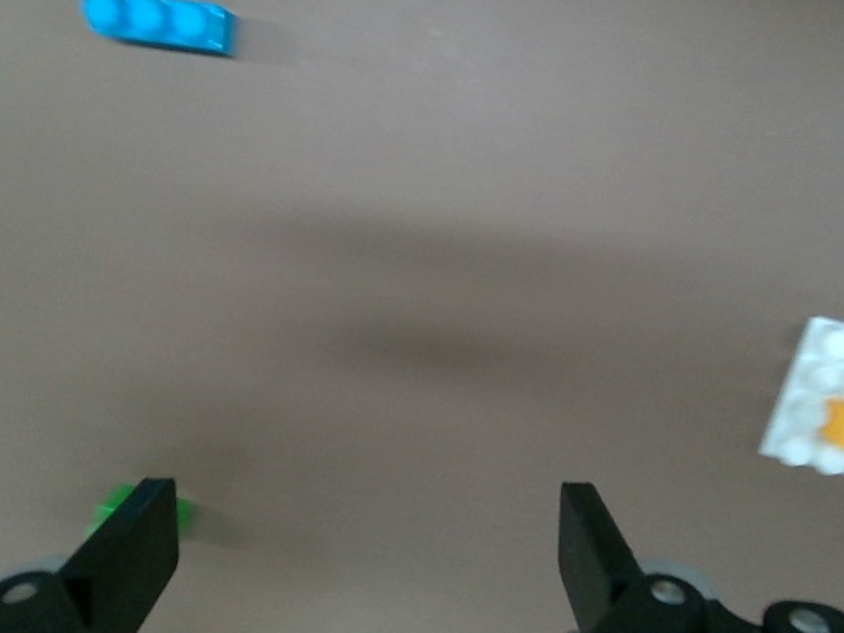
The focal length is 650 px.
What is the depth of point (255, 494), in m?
0.582
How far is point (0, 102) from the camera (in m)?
0.524
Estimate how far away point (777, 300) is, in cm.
53.1
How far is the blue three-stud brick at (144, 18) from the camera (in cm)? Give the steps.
True size ≈ 10.4 cm
Endpoints: (83, 10), (234, 31)
Size in the image = √((234 − 83)² + (31 − 10)²) = 152 px
Distance from the camera = focal length × true size / size in the image = 650 × 10.4 / 152 = 44.5 cm
